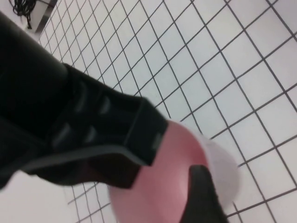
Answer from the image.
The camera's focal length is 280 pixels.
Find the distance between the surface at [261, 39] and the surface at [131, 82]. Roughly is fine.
~10 inches
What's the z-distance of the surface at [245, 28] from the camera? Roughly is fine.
The surface at [245, 28] sits about 15 inches away.
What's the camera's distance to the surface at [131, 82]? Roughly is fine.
Depth: 21 inches.
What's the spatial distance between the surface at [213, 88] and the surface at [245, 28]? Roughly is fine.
It's about 4 inches.
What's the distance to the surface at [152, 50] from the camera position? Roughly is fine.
Depth: 20 inches.
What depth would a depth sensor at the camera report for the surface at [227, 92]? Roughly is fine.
15 inches from the camera.
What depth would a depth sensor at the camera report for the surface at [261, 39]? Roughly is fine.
Close to 15 inches.
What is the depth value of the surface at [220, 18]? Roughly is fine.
The surface at [220, 18] sits about 17 inches away.
